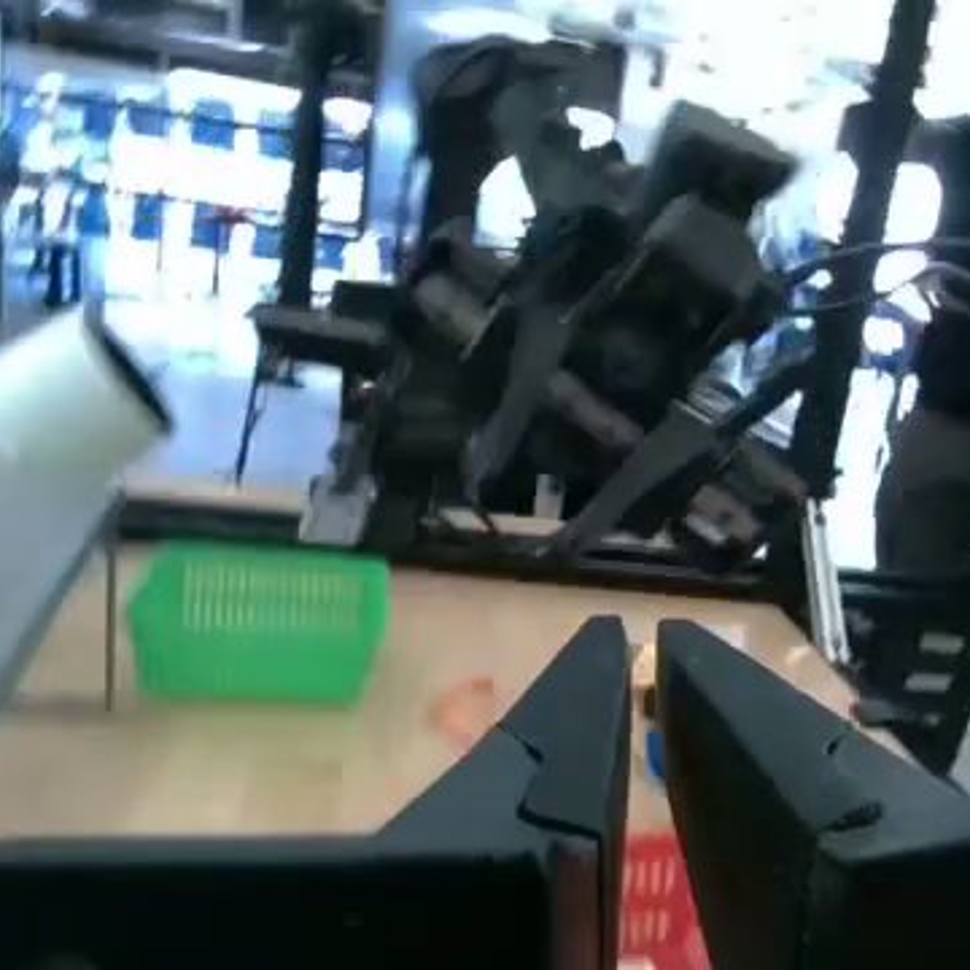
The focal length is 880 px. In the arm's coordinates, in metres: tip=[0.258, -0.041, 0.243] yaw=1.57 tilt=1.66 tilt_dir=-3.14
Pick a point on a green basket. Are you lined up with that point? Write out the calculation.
Green basket: at (278, 648)
Going straight down, the gripper lands: below the image
Offset right in the image ≈ -0.157 m
Offset up in the image ≈ 0.372 m
Image right, in the arm's axes = (cos(yaw), sin(yaw)) = (cos(1.57), sin(1.57)) = (0.001, 1.000)
Image up, in the arm's axes = (-sin(yaw), cos(yaw)) = (-1.000, 0.001)
Move = offset right × image right + offset up × image up = -0.157 × (0.001, 1.000) + 0.372 × (-1.000, 0.001) = (-0.372, -0.157) m
Goal = tip + move = (0.258, -0.041) + (-0.372, -0.157) = (-0.114, -0.198) m
Distance to move = √((-0.372)² + (-0.157)²) = 0.404 m
Lined up (within 0.02 m)? 0.404 ≥ 0.02, so no
